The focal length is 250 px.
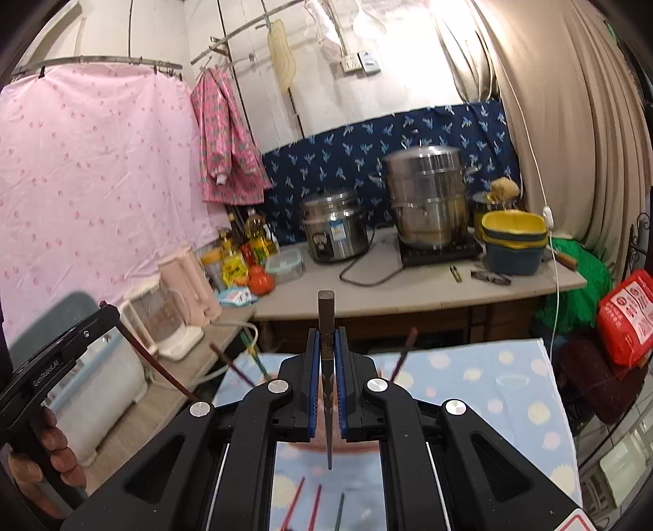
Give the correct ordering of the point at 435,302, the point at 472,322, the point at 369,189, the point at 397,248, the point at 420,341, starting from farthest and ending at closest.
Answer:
the point at 369,189 → the point at 397,248 → the point at 420,341 → the point at 472,322 → the point at 435,302

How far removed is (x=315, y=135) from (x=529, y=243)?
3.151 feet

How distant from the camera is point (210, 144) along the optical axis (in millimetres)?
941

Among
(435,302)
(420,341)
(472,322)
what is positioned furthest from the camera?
(420,341)

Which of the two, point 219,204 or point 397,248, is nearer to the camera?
point 397,248

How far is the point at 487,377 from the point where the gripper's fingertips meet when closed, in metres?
0.43

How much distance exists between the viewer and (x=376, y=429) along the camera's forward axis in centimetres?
6.2

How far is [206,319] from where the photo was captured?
0.74 m

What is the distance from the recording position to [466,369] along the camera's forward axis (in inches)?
16.83

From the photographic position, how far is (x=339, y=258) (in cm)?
97.0

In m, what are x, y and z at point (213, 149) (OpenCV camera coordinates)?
(-0.509, -0.557, 0.942)

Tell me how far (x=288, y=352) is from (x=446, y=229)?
0.76 meters

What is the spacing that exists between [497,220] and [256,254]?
97.5cm

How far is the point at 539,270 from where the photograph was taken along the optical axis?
578 millimetres

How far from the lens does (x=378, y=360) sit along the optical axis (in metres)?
0.54

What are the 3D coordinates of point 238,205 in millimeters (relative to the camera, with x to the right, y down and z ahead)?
(-464, -359, 1219)

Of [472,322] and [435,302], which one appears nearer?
[435,302]

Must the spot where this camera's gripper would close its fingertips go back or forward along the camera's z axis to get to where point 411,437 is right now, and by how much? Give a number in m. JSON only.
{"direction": "back", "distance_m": 0.078}

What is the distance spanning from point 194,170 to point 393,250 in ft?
3.24

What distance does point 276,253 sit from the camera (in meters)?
1.14

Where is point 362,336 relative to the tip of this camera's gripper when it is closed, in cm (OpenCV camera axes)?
(11.6, 17.8, 72.3)

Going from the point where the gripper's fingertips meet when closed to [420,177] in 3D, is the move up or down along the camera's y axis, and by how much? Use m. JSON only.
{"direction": "up", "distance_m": 0.323}

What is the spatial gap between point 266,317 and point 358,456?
53.1cm

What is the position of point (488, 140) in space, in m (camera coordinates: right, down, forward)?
(0.664, -0.555, 0.785)

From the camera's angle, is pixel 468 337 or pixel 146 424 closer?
pixel 146 424

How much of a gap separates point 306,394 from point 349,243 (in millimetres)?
898

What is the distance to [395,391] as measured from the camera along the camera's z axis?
0.07 metres
